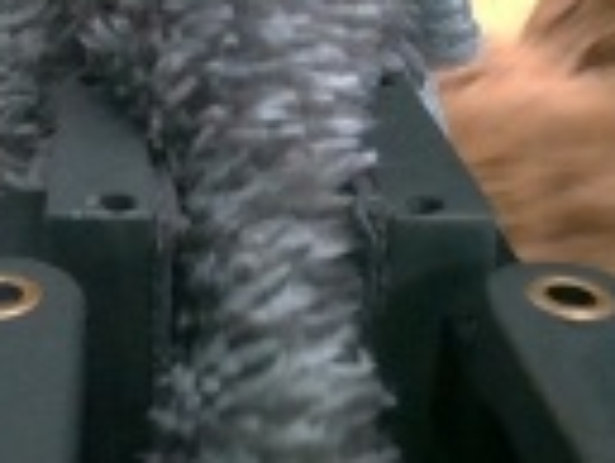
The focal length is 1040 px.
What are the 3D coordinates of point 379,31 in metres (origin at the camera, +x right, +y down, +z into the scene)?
(0.007, -0.019, 0.100)

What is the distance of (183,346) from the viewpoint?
0.089 m

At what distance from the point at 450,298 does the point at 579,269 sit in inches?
0.40

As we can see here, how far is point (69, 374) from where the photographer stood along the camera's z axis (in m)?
0.068

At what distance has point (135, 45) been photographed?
0.098 m

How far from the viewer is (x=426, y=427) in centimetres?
8.8

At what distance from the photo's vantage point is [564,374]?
0.072 meters

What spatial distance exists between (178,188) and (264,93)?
0.038 feet

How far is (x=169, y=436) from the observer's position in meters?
0.087

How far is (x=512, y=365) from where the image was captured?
0.074 meters

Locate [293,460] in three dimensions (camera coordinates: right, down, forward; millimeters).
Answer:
(-1, 18, 84)

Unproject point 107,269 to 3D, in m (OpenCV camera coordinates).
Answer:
(-0.016, 0.003, 0.083)

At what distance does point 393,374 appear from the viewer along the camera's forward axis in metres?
0.088

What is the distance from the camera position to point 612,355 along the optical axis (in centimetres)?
7.4
